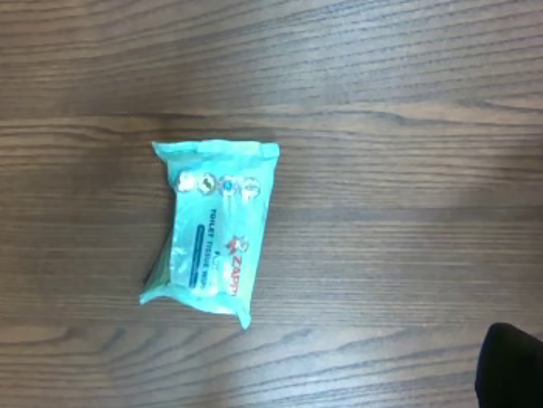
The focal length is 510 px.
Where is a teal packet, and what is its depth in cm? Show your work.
Position in the image: (221, 171)
Opposite edges: (201, 310), (217, 140)
Apparent size = √((217 - 201)² + (310 - 140)²) = 171 px
Physical size ≈ 11.8 cm
Distance from the camera = focal length · physical size / apparent size = 510 · 11.8 / 171 = 35.2 cm
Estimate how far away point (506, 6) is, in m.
0.32
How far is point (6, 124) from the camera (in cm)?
36.3
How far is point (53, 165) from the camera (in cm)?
36.6
